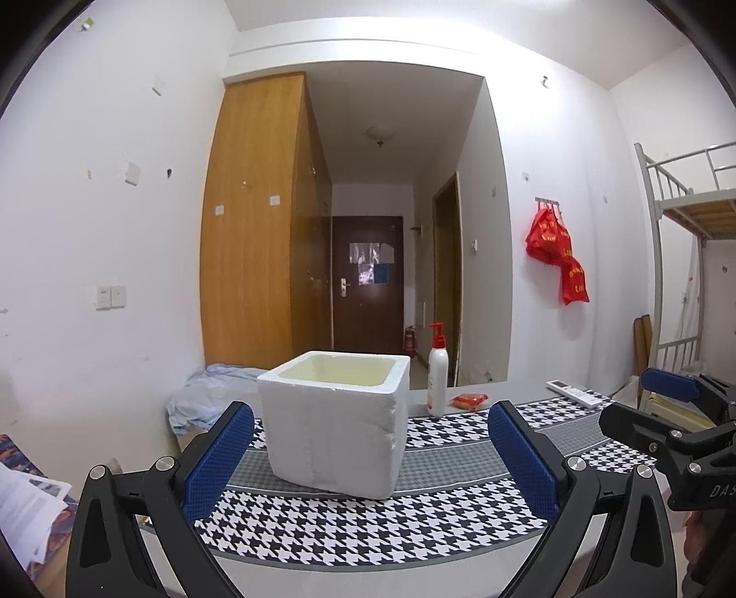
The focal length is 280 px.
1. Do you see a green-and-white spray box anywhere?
Nope
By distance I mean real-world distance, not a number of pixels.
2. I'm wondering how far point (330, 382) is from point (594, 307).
1.96 meters
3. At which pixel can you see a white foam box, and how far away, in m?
(336, 419), 0.31 meters
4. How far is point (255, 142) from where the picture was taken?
1.41 meters
